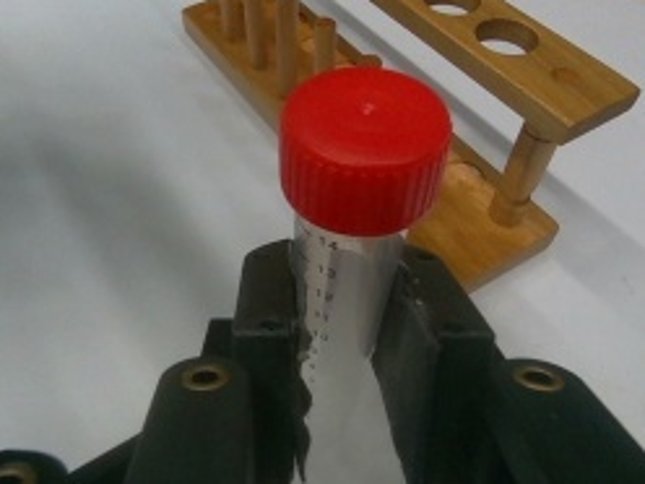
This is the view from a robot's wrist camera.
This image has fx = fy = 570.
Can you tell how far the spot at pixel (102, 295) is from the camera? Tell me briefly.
The estimated depth of the spot at pixel (102, 295) from the camera is 23.4 cm.

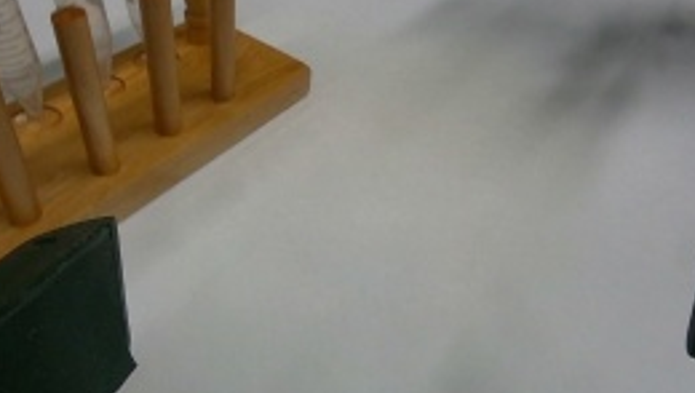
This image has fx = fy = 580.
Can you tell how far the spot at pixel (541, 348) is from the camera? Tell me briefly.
The estimated depth of the spot at pixel (541, 348) from the camera is 18.7 cm.

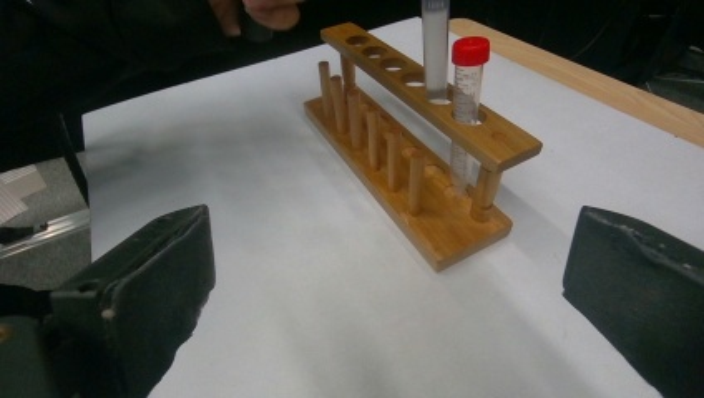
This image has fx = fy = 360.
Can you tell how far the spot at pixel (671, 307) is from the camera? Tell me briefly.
The estimated depth of the spot at pixel (671, 307) from the camera is 6.3 cm.

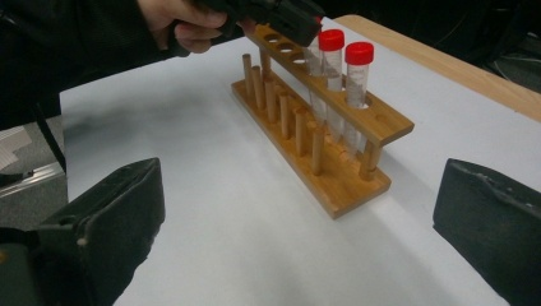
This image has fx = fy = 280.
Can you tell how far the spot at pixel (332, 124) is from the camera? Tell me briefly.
The estimated depth of the spot at pixel (332, 124) from the camera is 28.7 cm.

